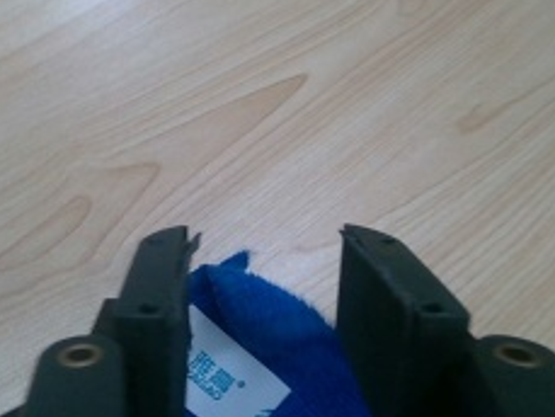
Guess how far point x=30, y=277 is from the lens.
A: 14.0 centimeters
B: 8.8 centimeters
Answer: A: 14.0 centimeters
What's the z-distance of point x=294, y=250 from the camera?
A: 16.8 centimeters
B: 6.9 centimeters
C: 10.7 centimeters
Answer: A: 16.8 centimeters
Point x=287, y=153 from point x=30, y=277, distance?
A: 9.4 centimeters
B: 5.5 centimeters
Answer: A: 9.4 centimeters
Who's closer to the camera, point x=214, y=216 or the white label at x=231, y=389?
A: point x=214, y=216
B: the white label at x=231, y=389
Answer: B: the white label at x=231, y=389
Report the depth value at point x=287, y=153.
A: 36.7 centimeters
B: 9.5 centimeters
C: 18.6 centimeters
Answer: C: 18.6 centimeters
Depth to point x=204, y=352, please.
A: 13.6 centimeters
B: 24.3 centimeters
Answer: A: 13.6 centimeters
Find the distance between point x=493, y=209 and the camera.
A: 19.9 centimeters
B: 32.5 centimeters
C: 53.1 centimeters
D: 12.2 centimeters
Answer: A: 19.9 centimeters
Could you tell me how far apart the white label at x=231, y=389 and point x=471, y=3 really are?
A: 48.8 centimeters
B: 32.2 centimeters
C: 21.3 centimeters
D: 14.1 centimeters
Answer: C: 21.3 centimeters
